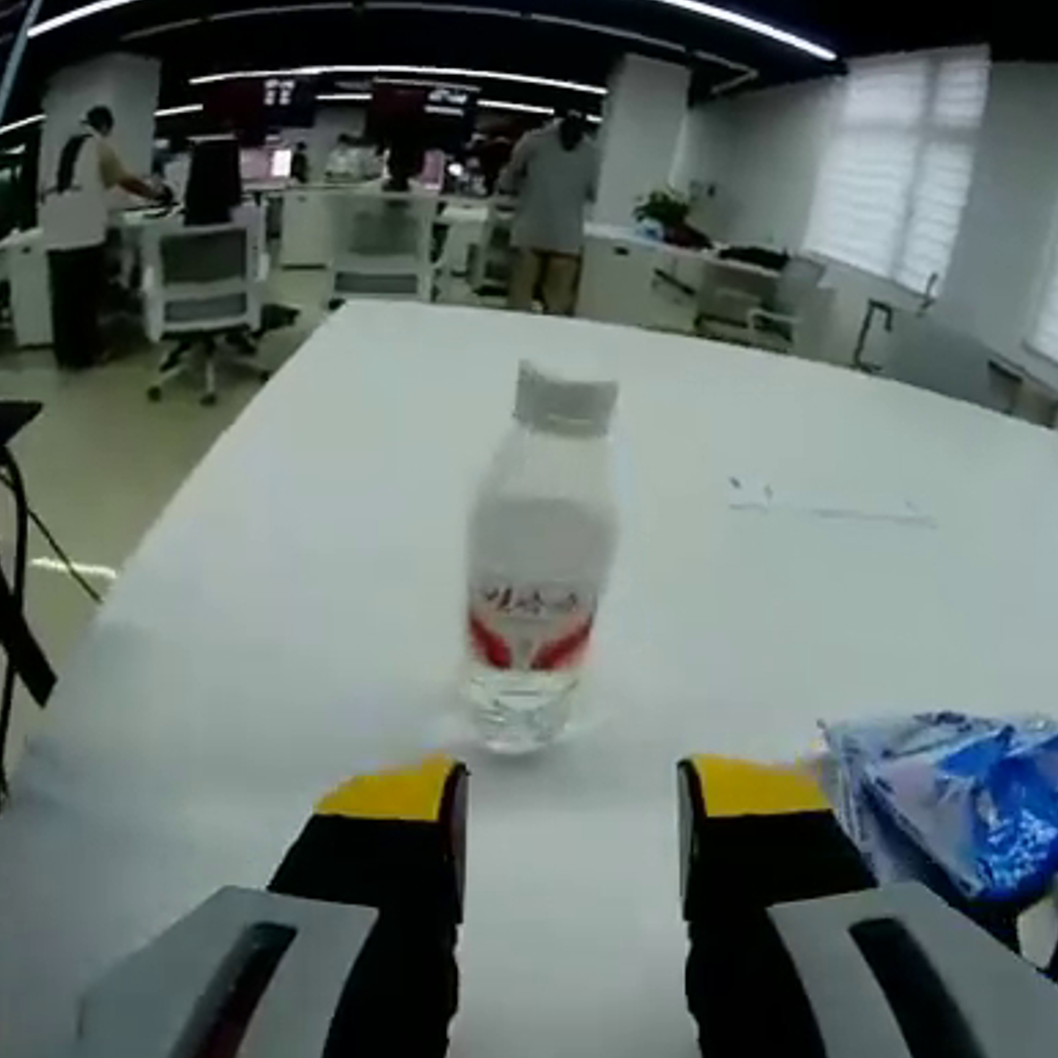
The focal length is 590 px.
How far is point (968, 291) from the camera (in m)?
2.481
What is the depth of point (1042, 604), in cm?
45.0
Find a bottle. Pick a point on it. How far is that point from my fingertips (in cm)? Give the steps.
Where the fingertips would meet: at (561, 736), depth ≈ 12.4 cm
Bottle: at (544, 505), depth ≈ 19.2 cm
Forward = object depth − fingertip depth = 19.2 − 12.4 = 6.8 cm
Right of the fingertips ≈ -0.7 cm
Down from the fingertips ≈ -5.2 cm
Straight-line distance = √(forward² + right² + down²) = √(6.8² + (-0.7)² + (-5.2)²) = 8.6 cm
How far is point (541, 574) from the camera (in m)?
0.198
